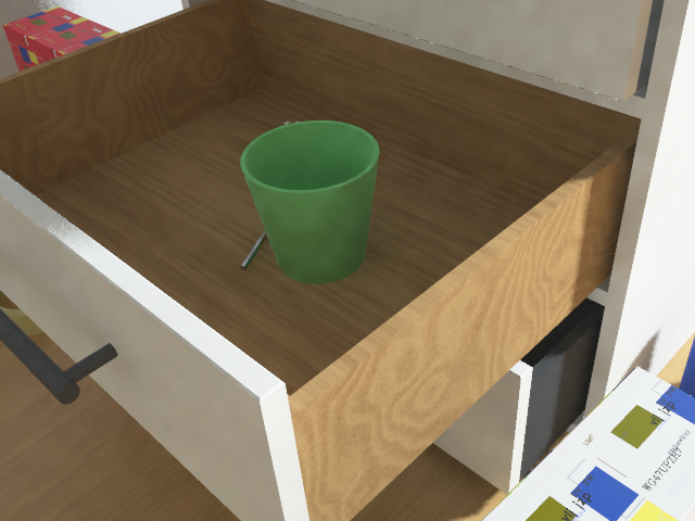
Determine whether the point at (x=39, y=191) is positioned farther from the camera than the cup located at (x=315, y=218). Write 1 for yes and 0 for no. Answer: 1
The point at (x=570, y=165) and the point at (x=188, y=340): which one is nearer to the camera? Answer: The point at (x=188, y=340).
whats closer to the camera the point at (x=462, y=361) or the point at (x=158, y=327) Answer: The point at (x=158, y=327).
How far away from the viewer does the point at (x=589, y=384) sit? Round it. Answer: 0.55 m.
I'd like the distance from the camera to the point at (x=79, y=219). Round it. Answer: 0.57 m.
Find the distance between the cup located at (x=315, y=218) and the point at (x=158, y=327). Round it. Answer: 0.16 m.
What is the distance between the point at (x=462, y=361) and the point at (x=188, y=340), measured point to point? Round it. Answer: 0.15 m.
